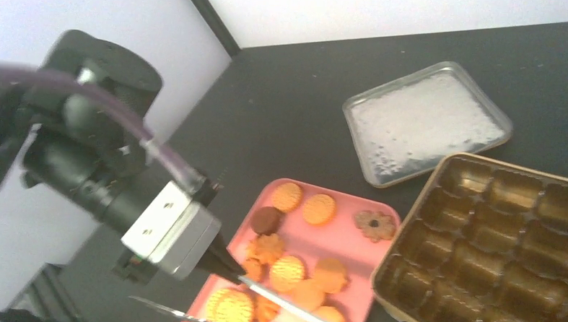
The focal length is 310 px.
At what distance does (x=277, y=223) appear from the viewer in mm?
450

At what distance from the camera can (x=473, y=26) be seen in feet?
1.753

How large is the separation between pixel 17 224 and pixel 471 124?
2.795 feet

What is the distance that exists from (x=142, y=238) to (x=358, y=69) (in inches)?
20.34

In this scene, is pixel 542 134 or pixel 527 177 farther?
pixel 542 134

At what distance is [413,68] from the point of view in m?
0.528

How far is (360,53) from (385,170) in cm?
30.1

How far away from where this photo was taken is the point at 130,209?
221mm

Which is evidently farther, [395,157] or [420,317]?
[395,157]

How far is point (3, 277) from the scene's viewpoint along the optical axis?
0.641 meters

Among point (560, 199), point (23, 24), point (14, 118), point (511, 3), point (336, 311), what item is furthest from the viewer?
point (23, 24)

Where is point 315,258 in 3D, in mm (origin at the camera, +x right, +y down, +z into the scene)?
(40, 125, 398)

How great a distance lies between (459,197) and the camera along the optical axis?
322 mm

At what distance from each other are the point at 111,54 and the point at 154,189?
3.91 inches

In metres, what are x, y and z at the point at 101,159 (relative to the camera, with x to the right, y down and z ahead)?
(-0.136, -0.001, 0.230)

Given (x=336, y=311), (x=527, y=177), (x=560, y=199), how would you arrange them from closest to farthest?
(x=560, y=199) < (x=527, y=177) < (x=336, y=311)

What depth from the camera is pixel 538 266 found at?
10.40 inches

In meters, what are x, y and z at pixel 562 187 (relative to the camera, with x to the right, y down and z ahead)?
(0.236, 0.022, 0.262)

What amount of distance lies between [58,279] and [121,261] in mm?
569

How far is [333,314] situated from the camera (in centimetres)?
33.1

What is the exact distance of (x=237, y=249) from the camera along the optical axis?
46.3 cm

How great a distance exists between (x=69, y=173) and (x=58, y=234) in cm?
61.1

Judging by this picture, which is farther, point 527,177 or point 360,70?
point 360,70
